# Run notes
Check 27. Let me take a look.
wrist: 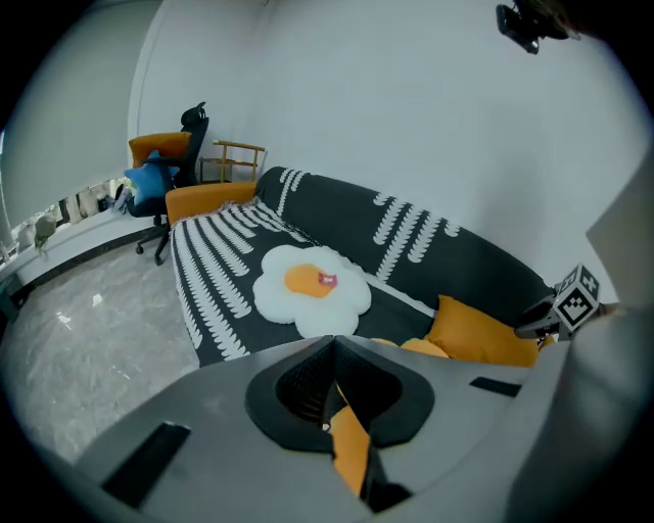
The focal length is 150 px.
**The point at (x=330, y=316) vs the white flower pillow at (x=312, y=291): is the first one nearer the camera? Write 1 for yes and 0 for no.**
1

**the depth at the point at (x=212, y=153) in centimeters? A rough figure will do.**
108 cm

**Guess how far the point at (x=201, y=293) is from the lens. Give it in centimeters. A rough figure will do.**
33 cm

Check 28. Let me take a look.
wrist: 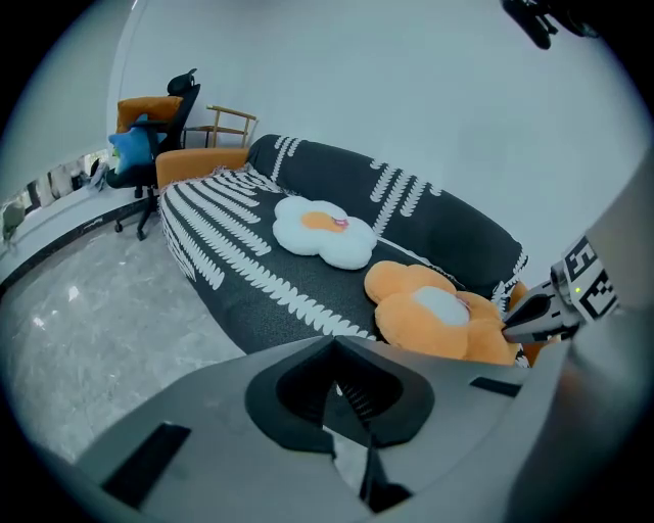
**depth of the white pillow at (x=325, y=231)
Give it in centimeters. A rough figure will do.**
38 cm

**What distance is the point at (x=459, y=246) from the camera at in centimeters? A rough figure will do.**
48 cm

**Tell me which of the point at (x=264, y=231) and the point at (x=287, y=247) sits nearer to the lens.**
the point at (x=287, y=247)

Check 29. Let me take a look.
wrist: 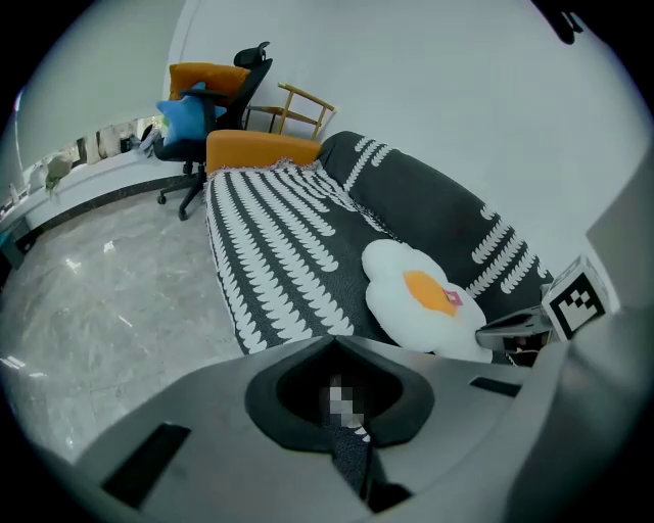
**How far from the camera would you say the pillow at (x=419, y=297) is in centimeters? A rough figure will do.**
26 cm

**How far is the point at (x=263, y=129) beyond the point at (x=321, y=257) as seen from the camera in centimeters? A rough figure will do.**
71 cm

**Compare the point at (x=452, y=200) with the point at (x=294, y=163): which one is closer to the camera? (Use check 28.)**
the point at (x=452, y=200)

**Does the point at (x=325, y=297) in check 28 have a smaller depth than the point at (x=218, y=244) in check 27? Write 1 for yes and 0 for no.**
1

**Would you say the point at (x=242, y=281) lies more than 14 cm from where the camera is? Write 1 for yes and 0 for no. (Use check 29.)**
1

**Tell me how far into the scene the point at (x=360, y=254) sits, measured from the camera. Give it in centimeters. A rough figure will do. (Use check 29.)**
37 cm

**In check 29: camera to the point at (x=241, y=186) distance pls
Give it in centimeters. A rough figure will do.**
45 cm

